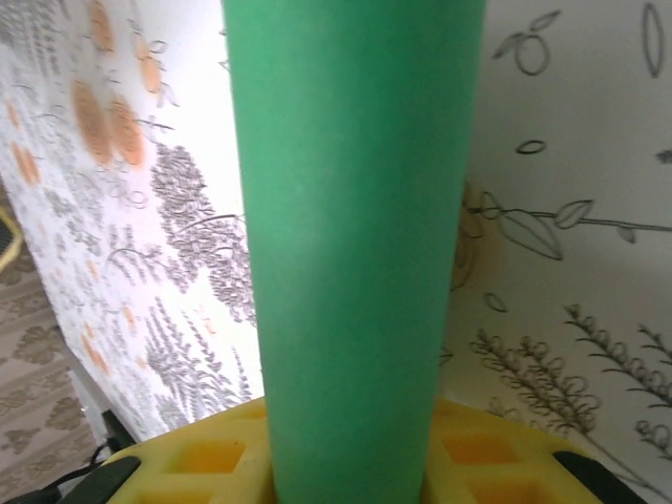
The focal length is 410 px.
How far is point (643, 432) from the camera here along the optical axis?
6.8cm

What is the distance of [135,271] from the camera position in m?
0.229

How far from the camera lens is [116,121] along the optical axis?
0.578 ft

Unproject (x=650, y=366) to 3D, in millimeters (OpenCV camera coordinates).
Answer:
(49, 18, 64)

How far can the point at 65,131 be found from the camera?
0.231 meters

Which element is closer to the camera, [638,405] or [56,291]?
[638,405]

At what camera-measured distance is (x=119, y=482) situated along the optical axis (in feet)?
0.184

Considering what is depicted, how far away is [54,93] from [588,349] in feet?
0.893

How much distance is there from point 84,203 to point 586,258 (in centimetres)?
27.7

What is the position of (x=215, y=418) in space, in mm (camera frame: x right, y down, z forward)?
(-23, 31, 76)

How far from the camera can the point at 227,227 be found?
141mm

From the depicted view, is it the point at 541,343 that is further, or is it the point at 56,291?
the point at 56,291

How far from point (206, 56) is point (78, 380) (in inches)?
25.17

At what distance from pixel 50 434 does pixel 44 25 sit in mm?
701

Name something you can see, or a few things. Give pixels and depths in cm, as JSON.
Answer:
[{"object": "green sheet", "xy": [352, 210], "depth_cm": 4.1}]

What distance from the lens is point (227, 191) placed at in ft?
0.435

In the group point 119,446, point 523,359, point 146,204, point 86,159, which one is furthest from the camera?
point 119,446

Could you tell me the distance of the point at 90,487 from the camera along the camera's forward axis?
55 mm
